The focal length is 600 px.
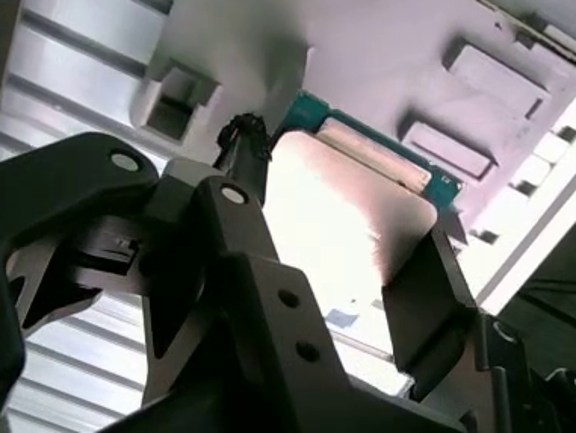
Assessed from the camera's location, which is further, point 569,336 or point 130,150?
point 569,336

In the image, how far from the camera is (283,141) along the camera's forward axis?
0.14 metres

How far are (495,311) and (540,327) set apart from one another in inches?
44.73

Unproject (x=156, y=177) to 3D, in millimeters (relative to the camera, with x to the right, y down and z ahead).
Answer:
(-24, -7, 110)

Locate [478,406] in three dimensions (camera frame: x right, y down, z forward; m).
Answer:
(0.031, 0.031, 0.097)

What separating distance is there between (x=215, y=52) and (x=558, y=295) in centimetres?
122.7

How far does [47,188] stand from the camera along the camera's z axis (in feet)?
0.31

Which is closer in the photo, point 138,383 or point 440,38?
point 440,38

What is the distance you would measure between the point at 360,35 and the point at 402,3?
27 mm

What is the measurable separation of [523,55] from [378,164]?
224mm

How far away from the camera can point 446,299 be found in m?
0.13

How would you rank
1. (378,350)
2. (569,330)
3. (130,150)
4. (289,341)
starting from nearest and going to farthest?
1. (289,341)
2. (130,150)
3. (378,350)
4. (569,330)

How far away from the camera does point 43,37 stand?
340 millimetres

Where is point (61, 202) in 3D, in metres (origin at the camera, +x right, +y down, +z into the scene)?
(-0.035, -0.002, 0.092)

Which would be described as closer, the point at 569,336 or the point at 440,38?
the point at 440,38

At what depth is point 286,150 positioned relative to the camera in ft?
0.45

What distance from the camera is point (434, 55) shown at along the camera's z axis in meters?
0.33

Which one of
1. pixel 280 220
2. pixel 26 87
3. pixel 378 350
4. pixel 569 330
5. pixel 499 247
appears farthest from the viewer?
pixel 569 330

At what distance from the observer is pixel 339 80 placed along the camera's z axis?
337 mm

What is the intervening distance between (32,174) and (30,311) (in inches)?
0.91

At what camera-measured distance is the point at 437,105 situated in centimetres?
34.0

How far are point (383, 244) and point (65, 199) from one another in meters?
0.08

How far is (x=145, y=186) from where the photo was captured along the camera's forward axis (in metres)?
0.11
